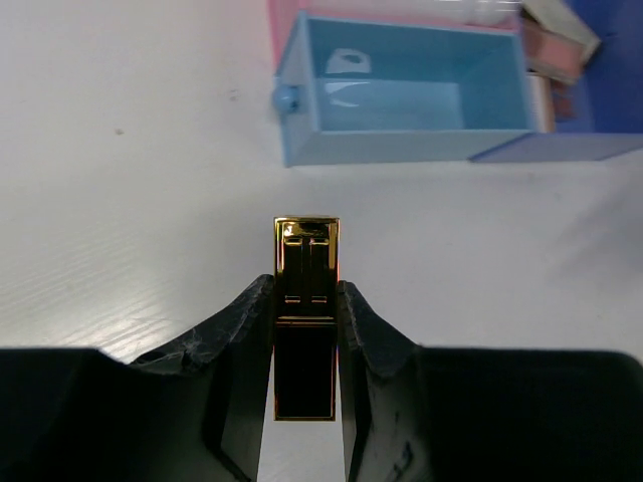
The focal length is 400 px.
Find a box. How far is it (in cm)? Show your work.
Pixel: (369, 90)
Endpoints: (275, 89), (527, 80)
Size in the image = sqrt((527 - 275)^2 + (89 - 80)^2) = 252 px
Physical size: about 18.1 cm
Depth = focal length * physical size / size in the image = 400 * 18.1 / 252 = 28.7 cm
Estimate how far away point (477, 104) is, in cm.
32.5
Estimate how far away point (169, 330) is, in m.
0.257
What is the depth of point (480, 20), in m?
0.271
